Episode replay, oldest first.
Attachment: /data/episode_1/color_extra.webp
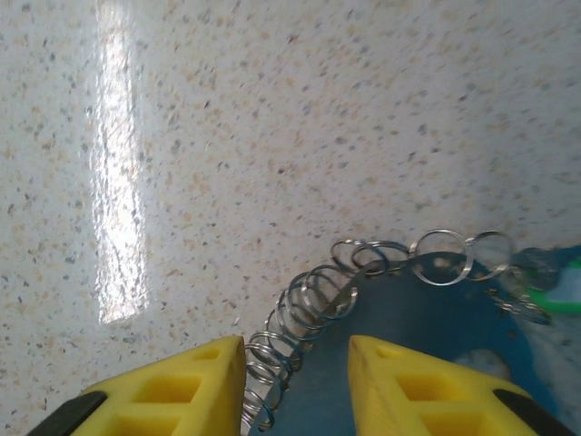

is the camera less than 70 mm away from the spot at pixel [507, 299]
Nope.
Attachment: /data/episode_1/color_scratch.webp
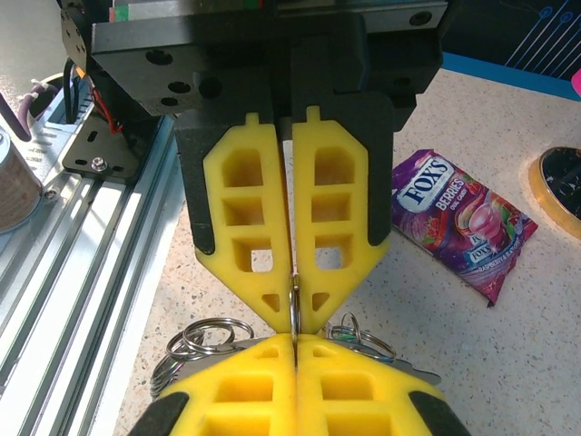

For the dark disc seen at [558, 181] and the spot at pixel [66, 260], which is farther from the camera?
dark disc seen at [558, 181]
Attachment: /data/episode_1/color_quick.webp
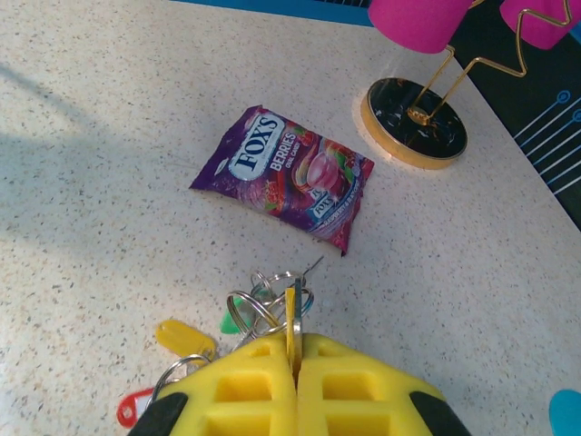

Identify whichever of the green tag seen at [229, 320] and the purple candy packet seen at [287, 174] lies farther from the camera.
purple candy packet
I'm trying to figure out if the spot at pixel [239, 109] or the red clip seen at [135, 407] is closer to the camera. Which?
red clip seen at [135, 407]
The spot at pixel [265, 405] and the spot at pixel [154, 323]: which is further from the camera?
spot at pixel [154, 323]
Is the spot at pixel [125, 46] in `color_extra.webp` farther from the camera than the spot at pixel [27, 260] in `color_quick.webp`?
Nope.
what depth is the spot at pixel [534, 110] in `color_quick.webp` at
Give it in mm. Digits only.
549
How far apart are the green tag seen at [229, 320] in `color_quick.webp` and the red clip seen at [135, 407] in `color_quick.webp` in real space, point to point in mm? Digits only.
88
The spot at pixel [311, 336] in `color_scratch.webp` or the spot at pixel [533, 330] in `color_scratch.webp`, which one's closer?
spot at pixel [311, 336] in `color_scratch.webp`
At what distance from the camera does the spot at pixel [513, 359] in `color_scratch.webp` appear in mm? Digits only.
326
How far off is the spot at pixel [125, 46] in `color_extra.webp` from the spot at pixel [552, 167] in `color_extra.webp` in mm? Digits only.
184
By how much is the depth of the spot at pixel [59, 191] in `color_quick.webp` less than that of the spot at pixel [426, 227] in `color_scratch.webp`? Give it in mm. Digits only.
57
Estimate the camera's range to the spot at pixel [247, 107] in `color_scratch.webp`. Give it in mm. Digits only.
92
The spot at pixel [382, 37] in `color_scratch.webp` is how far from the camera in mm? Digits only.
108
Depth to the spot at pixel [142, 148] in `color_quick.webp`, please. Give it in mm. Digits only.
352
